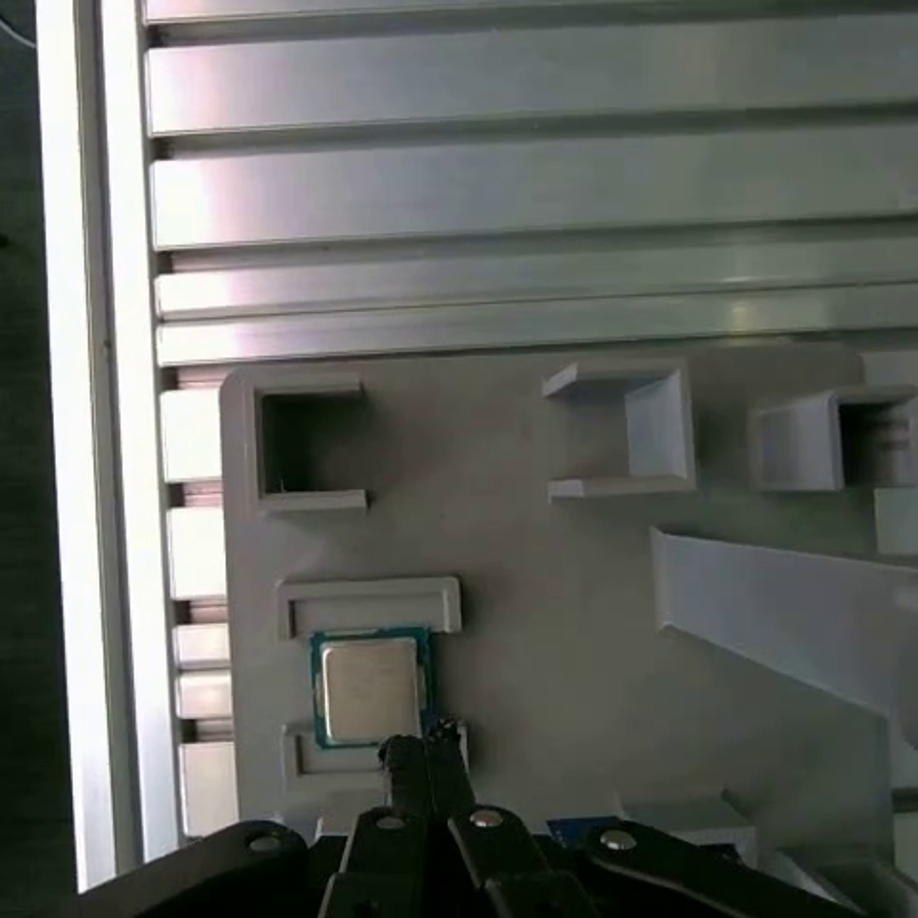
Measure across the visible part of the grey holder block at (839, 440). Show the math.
Real span ≈ 2.9 cm
Edge pixels: (837, 389), (841, 488)
Apparent span = √((841 − 837)² + (488 − 389)²) = 99 px
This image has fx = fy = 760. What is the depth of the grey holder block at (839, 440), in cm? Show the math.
Depth = focal length × real span / apparent span = 760 × 2.9 / 99 = 22.3 cm
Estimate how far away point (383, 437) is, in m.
0.253
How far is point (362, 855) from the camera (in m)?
0.099
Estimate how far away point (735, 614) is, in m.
0.203
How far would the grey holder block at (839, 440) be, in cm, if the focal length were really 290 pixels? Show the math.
Depth = focal length × real span / apparent span = 290 × 2.9 / 99 = 8.5 cm
